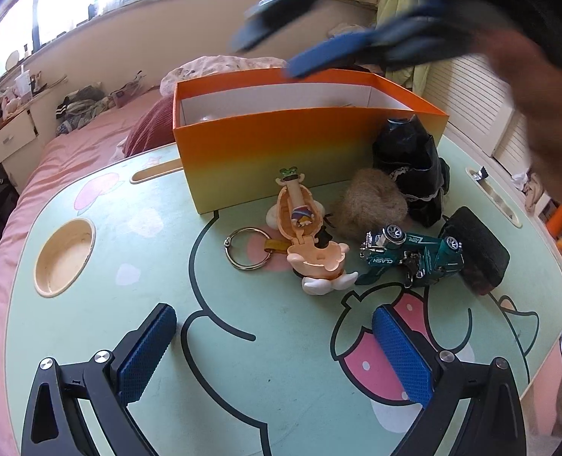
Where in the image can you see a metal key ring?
(248, 247)

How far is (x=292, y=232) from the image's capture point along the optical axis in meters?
0.132

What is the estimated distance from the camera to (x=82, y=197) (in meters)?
0.168

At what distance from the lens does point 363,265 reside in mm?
134

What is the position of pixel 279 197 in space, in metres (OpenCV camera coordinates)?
(-0.001, -0.018, 0.135)

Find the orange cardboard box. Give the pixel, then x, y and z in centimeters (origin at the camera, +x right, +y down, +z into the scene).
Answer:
[274,153], at (-0.4, -4.7, 13.9)

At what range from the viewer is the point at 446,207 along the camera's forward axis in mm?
180

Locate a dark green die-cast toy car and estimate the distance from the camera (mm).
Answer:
(411, 251), 113 mm

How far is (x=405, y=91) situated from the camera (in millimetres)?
208

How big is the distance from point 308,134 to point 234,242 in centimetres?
8.1

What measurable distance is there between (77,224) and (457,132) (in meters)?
1.266

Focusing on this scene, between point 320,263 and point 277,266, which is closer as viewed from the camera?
point 320,263

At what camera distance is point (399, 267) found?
5.28 inches

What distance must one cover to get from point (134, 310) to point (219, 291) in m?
0.052

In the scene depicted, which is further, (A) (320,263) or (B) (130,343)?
(A) (320,263)

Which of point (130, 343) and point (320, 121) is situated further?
point (320, 121)

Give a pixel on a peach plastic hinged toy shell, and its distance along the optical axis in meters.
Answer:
(304,228), 0.132 meters

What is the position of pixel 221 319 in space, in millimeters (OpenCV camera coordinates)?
(-30, 46, 108)

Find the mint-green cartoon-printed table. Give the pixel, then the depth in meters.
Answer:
(237,384), 0.087 meters

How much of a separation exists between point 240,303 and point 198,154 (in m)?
0.085

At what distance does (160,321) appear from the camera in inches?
3.39

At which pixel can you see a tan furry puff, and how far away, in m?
[372,205], 0.128 m

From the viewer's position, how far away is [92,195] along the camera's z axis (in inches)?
6.70
